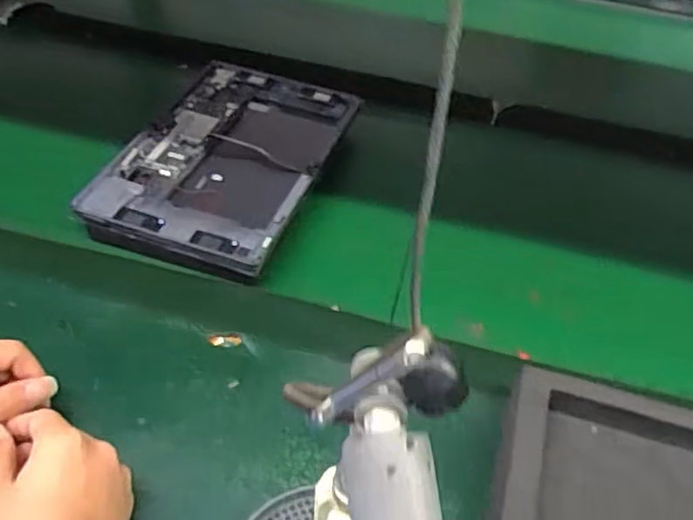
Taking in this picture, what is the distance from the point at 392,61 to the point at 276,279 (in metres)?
0.536

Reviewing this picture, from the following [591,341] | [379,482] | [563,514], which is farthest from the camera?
[591,341]

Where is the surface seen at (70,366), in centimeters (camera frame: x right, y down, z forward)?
(-19.1, 7.4, 46.7)

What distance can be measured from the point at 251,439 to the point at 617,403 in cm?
23.8

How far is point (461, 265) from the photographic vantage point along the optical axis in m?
0.554

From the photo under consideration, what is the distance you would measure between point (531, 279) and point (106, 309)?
1.098ft

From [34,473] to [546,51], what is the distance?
755mm

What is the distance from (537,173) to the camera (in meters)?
0.712

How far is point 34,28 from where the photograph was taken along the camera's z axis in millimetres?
775

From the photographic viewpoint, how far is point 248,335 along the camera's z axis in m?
0.496

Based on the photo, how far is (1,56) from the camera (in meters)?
0.757

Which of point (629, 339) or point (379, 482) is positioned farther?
point (629, 339)

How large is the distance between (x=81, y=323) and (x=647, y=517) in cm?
40.2

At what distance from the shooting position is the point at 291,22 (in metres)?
0.937

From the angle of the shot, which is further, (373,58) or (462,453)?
(373,58)

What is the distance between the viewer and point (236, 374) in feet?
1.555

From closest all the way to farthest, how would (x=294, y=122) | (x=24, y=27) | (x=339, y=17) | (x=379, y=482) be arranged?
1. (x=379, y=482)
2. (x=294, y=122)
3. (x=24, y=27)
4. (x=339, y=17)

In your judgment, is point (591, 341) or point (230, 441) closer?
point (230, 441)

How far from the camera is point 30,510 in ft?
1.120

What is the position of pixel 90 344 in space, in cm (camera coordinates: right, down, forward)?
(-18.2, 6.0, 48.1)

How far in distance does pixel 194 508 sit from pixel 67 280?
0.210 meters

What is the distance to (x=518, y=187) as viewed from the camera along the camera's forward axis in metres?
0.704

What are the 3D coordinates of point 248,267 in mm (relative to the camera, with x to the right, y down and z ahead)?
(-74, 6, 509)
